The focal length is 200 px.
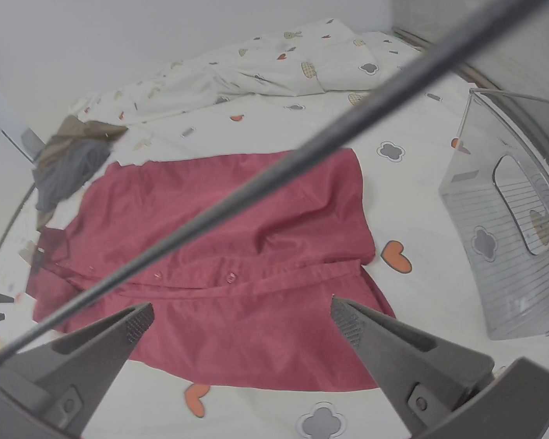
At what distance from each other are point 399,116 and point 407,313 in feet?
1.16

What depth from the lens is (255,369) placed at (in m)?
0.16

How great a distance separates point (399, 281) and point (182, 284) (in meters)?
0.26

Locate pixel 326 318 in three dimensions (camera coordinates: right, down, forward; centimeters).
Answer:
(4.8, 8.8, 17.1)

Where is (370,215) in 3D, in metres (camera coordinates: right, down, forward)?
(0.125, -0.004, 0.253)

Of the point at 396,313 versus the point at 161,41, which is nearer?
the point at 396,313

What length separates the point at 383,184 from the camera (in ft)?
0.90

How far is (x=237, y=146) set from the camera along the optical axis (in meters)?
0.38

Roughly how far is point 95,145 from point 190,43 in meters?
0.71

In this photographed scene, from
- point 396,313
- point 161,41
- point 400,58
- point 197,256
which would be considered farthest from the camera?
point 161,41

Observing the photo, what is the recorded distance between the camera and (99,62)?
702 mm

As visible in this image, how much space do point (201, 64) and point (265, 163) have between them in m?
0.75

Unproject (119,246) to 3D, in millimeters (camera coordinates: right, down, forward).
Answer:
(-263, 52, 283)

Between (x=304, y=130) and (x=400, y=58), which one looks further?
(x=400, y=58)

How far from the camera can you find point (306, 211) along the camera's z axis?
23.0 centimetres

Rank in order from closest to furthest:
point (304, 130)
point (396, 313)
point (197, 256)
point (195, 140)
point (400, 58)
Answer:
point (396, 313) < point (197, 256) < point (304, 130) < point (195, 140) < point (400, 58)

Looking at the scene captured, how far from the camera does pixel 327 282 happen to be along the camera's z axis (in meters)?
0.19

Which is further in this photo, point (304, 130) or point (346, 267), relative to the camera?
point (304, 130)

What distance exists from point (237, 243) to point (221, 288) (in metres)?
0.06

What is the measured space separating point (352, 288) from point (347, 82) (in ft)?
1.44

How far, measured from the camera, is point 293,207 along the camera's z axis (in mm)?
232

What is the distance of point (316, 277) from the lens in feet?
0.64

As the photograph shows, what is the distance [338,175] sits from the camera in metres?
0.23
